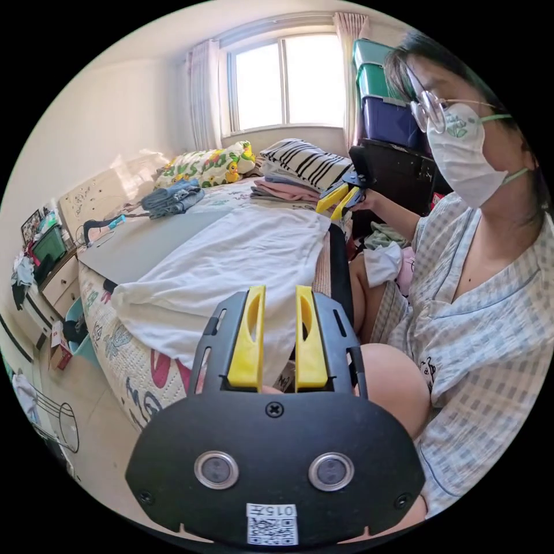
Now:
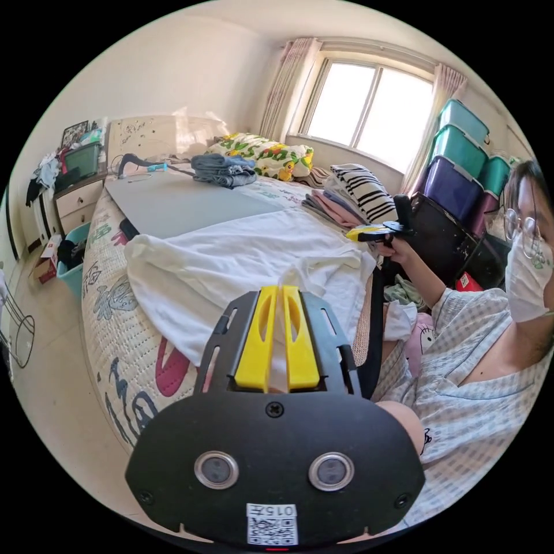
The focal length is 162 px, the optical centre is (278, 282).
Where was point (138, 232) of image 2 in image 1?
[116, 284]
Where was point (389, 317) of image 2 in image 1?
[367, 263]
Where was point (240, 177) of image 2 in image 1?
[189, 198]
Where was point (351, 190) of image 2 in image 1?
[286, 165]
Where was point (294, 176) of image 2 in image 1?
[242, 174]
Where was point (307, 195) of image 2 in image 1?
[253, 188]
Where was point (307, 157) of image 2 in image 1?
[247, 151]
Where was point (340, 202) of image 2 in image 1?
[283, 180]
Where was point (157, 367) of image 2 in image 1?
[151, 370]
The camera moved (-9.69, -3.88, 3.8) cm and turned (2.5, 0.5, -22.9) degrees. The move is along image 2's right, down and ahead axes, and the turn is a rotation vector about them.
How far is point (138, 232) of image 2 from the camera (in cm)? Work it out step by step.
Match in image 1: (116, 284)
Lens distortion: too large to triangulate
Depth: about 27.4 cm
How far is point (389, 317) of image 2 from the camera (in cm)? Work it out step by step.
Match in image 1: (367, 263)
Lens distortion: too large to triangulate
Depth: about 56.1 cm
